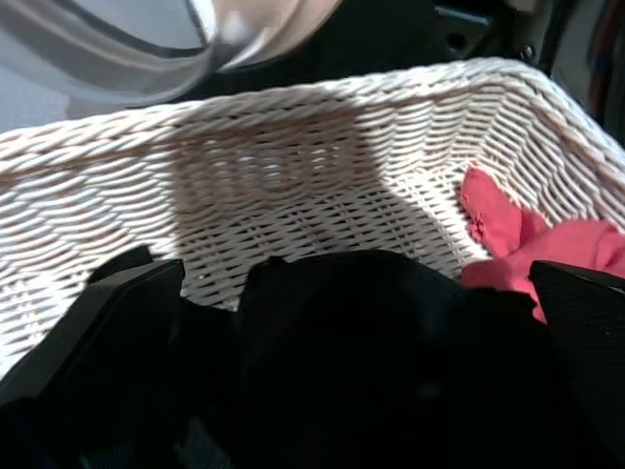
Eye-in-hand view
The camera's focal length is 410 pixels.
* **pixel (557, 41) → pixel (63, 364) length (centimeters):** 25.9
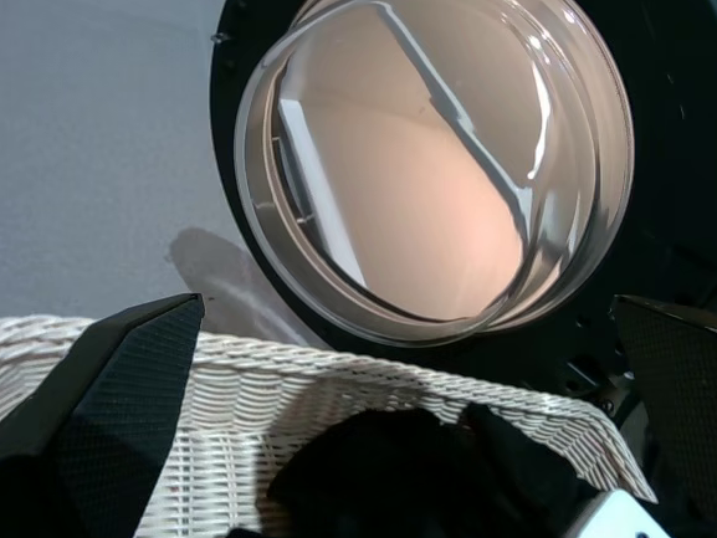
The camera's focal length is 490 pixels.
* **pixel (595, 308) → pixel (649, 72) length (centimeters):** 15.9
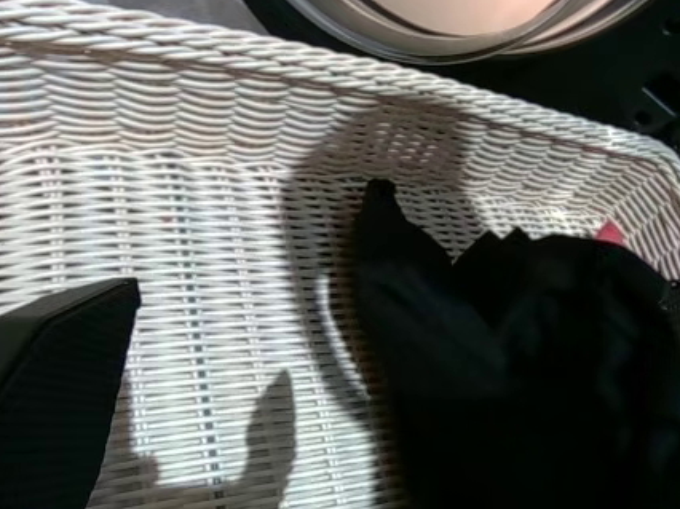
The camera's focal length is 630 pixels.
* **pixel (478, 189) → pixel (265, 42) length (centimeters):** 16.9
